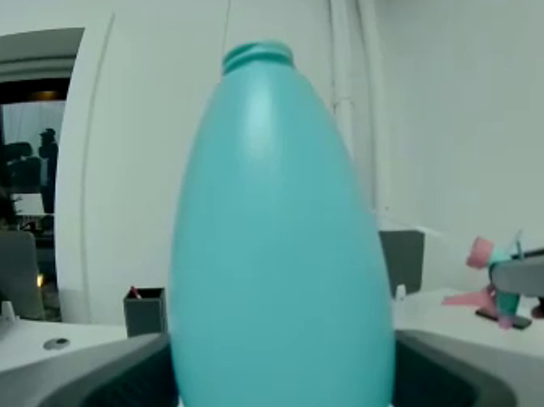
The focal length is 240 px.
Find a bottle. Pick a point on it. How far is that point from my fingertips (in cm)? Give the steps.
Where the fingertips would meet: pixel (292, 324), depth ≈ 11.0 cm
Bottle: pixel (280, 295), depth ≈ 5.2 cm
Ahead = object depth − fingertip depth = 5.2 − 11.0 = -5.8 cm
Right of the fingertips ≈ -0.7 cm
Down from the fingertips ≈ -3.5 cm
Distance = √(ahead² + right² + down²) = √((-5.8)² + (-0.7)² + (-3.5)²) = 6.8 cm
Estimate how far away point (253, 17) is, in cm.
91.8
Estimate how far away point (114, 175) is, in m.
0.75
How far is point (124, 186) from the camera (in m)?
0.76
